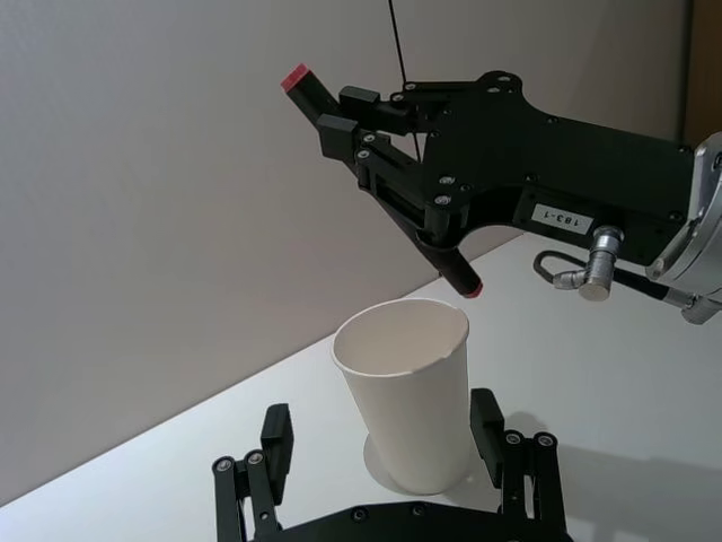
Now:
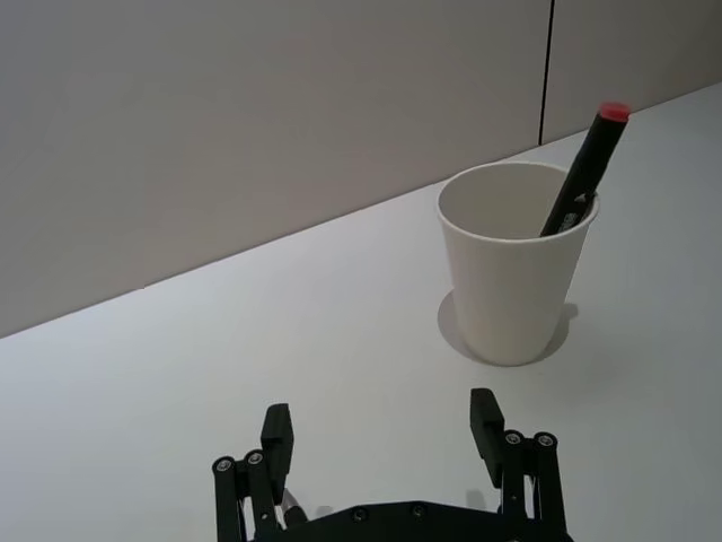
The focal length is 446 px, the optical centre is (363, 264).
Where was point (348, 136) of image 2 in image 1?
[263, 293]
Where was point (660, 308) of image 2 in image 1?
[564, 406]
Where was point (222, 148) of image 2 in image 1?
[142, 325]
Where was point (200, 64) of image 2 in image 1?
[113, 255]
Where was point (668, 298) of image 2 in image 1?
[569, 395]
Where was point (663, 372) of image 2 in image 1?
[575, 470]
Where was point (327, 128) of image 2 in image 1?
[242, 290]
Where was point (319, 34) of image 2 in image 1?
[223, 213]
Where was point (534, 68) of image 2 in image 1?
hidden
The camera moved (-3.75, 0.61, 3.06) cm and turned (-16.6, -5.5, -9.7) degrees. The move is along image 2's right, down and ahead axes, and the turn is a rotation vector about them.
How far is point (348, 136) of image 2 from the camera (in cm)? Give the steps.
In image 1: (263, 293)
Lens distortion: small
Corrected for the turn = (263, 293) rotated by (16.6, 5.5, 9.7) degrees = (313, 149)
Parallax in x = 313 - 348 = -35 px
Pixels from centre = 313 - 363 = -50 px
Depth = (focal length × move right - pixels from centre × move ahead) / parallax = (446 × (-3.75) - (-50) × 3.06) / (-35) = (-1672.5 - (-153)) / (-35) = -1519.5 / (-35) = 43.4 cm
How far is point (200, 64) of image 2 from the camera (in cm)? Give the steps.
In image 1: (113, 255)
Lens distortion: small
Corrected for the turn = (113, 255) rotated by (16.6, 5.5, 9.7) degrees = (169, 85)
Parallax in x = 169 - 200 = -31 px
Pixels from centre = 169 - 363 = -194 px
Depth = (focal length × move right - pixels from centre × move ahead) / parallax = (446 × (-3.75) - (-194) × 3.06) / (-31) = (-1672.5 - (-593.64)) / (-31) = -1078.86 / (-31) = 34.8 cm
